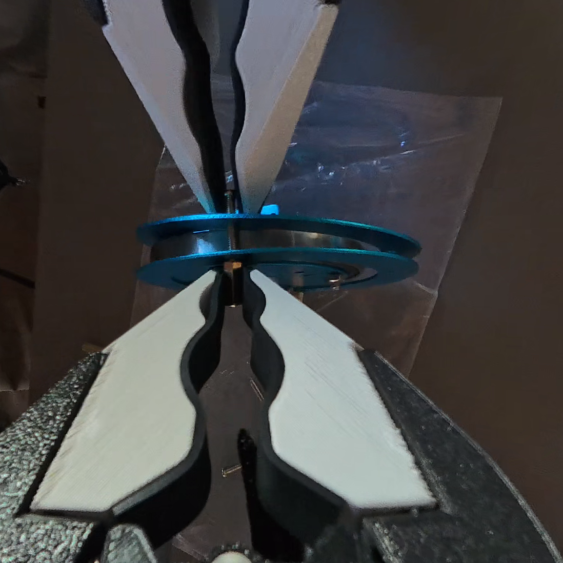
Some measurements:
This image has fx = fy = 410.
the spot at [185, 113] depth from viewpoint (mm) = 120
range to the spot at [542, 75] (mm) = 223
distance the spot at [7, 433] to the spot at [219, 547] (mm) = 249
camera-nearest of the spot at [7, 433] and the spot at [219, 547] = spot at [7, 433]
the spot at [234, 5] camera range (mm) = 240
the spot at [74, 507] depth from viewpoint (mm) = 57
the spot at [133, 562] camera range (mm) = 51
